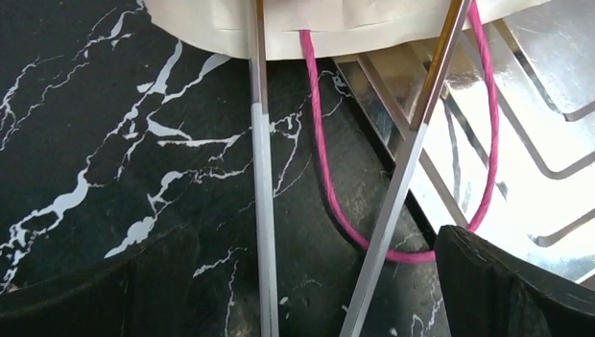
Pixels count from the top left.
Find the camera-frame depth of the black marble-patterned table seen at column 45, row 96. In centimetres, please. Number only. 20.2
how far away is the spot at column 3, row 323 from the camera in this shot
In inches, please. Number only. 2.6
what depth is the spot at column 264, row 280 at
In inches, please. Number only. 7.2
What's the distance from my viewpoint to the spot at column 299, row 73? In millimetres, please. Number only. 201
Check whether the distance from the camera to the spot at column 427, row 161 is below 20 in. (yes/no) Yes.
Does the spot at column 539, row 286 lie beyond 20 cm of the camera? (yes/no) No.
